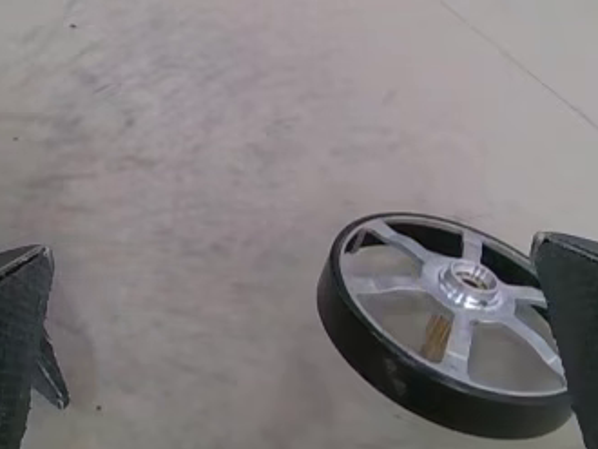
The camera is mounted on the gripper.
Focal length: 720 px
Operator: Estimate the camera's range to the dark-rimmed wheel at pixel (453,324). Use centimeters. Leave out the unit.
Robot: 21.9
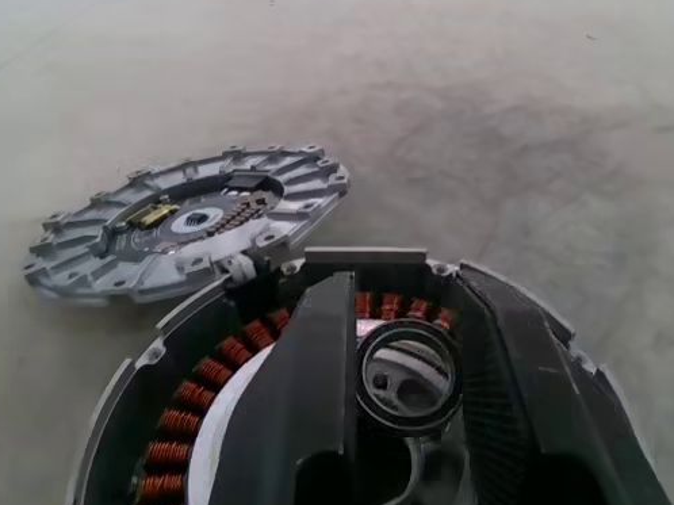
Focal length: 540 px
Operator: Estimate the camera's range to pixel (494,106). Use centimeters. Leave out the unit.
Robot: 21.4
